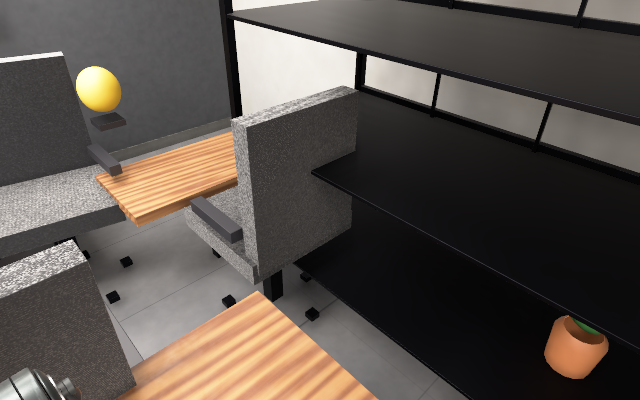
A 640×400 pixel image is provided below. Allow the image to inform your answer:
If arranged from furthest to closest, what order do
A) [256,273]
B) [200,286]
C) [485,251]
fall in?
[200,286] → [256,273] → [485,251]

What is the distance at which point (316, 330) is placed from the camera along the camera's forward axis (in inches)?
75.85

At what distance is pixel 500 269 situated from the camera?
1034 millimetres

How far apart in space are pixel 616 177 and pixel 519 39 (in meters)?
0.65

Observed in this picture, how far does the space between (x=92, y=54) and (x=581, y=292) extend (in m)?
3.12

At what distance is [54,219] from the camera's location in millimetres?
1670

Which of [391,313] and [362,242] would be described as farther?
[362,242]

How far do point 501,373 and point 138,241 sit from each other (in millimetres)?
2031

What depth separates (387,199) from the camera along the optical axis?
4.242 feet

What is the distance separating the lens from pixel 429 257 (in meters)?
1.82

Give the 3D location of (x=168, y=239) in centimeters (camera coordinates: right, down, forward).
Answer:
(-91.0, 23.7, 246.7)

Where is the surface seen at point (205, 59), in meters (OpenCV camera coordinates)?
(-0.954, -1.171, 3.424)

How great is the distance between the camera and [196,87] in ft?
11.39

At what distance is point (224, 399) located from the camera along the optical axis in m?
0.87

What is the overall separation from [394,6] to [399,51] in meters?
0.73

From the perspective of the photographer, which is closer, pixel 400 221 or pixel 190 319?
pixel 400 221

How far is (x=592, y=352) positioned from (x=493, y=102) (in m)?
1.24

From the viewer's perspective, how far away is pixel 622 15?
1554 mm

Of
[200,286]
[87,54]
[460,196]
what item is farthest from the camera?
[87,54]

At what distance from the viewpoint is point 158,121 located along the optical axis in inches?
132.37

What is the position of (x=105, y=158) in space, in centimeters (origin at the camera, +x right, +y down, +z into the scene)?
(-97.0, -18.8, 185.8)

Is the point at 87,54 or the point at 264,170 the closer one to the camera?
the point at 264,170

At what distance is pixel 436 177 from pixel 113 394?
43.72 inches
